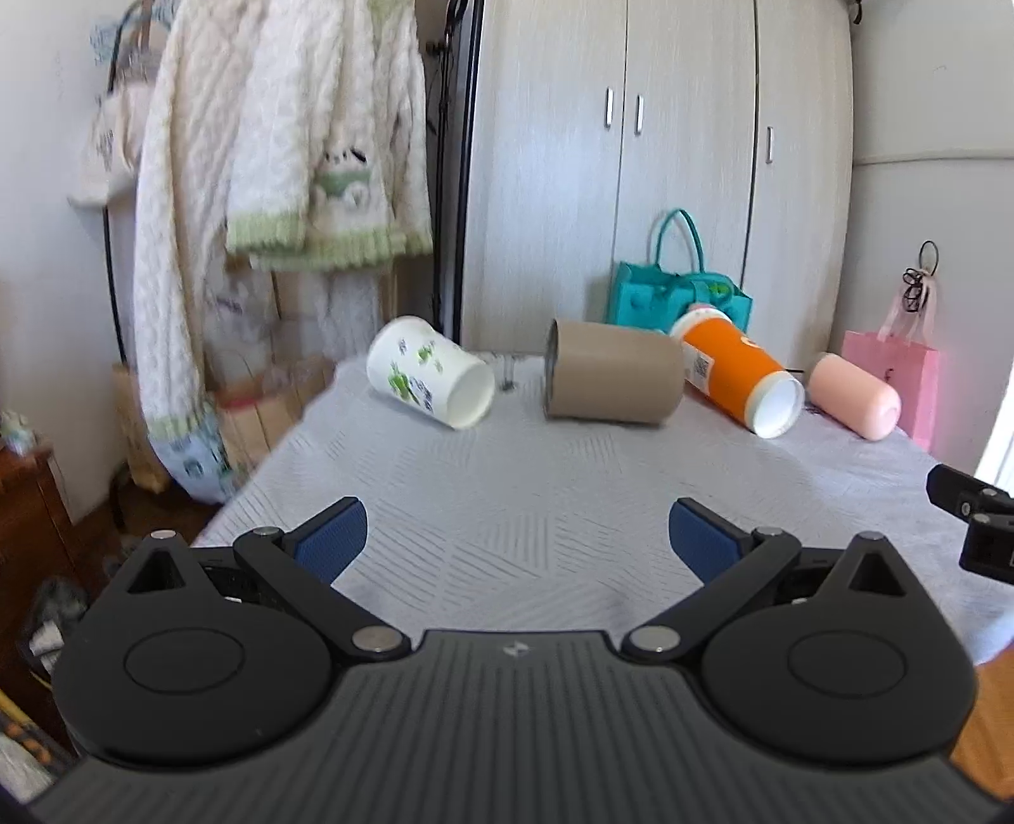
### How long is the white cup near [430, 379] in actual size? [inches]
Approximately 4.1 inches

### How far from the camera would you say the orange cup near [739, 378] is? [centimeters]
Approximately 37.4 centimeters

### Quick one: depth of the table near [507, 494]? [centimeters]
Approximately 27.3 centimeters

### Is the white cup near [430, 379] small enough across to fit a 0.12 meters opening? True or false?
True

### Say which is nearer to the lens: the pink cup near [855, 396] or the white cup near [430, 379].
The white cup

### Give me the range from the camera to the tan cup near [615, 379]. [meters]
Approximately 0.344 meters

